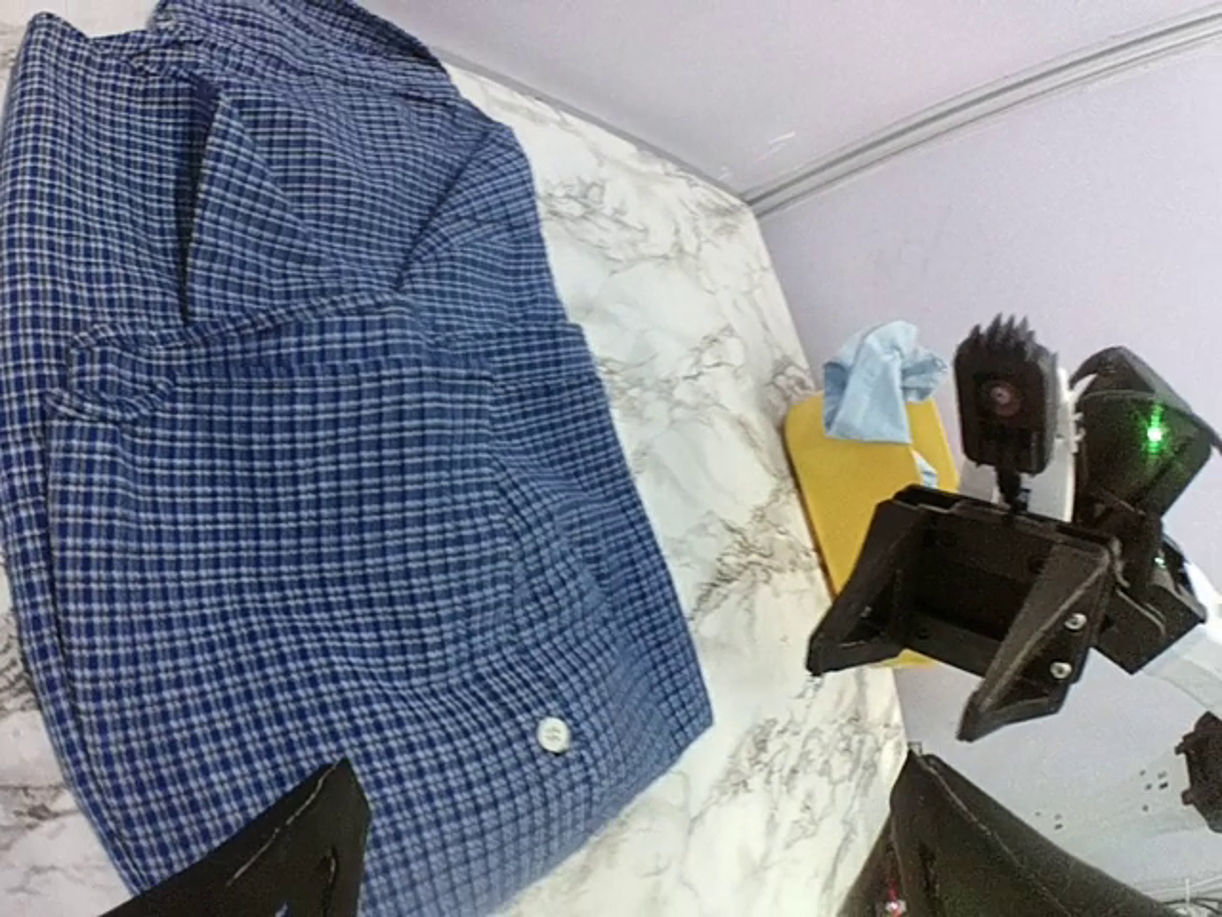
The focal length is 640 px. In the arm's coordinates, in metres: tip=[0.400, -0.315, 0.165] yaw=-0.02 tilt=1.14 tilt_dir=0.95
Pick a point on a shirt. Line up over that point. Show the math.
Shirt: at (325, 520)
Where the gripper would land: (294, 754)
Error right in the image ≈ -0.002 m
Error up in the image ≈ 0.077 m
Image right, in the arm's axes = (cos(yaw), sin(yaw)) = (cos(-0.02), sin(-0.02)) = (1.000, -0.020)
Image up, in the arm's axes = (-sin(yaw), cos(yaw)) = (0.020, 1.000)
Move = error right · image right + error up · image up = -0.002 · (1.000, -0.020) + 0.077 · (0.020, 1.000) = (0.000, 0.077) m
New position = tip + move = (0.400, -0.315) + (0.000, 0.077) = (0.400, -0.238) m
Distance to move = √(0.000² + 0.077²) = 0.077 m
Lined up before the move (within 0.02 m)? 0.077 ≥ 0.02, so no
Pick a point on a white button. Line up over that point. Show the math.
White button: at (554, 736)
Where the gripper would land: (294, 754)
Error right in the image ≈ 0.089 m
Error up in the image ≈ 0.013 m
Image right, in the arm's axes = (cos(yaw), sin(yaw)) = (cos(-0.02), sin(-0.02)) = (1.000, -0.020)
Image up, in the arm's axes = (-sin(yaw), cos(yaw)) = (0.020, 1.000)
Move = error right · image right + error up · image up = 0.089 · (1.000, -0.020) + 0.013 · (0.020, 1.000) = (0.089, 0.011) m
New position = tip + move = (0.400, -0.315) + (0.089, 0.011) = (0.489, -0.304) m
Distance to move = √(0.089² + 0.011²) = 0.090 m
Lined up before the move (within 0.02 m)? 0.090 ≥ 0.02, so no
